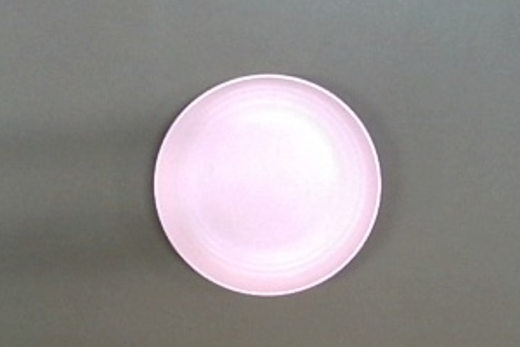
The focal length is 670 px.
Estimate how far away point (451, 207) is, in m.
0.610
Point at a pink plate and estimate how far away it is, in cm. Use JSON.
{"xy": [269, 183], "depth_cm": 59.8}
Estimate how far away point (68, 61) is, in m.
0.593
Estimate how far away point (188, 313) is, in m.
0.627
